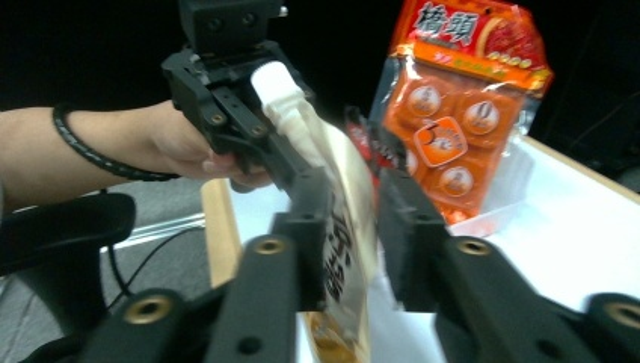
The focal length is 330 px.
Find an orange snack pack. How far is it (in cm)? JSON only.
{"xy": [465, 79], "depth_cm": 38.1}
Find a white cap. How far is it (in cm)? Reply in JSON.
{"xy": [272, 79], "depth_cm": 14.9}
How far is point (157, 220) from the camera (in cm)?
144.7
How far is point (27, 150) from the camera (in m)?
0.305
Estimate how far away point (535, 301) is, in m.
0.054
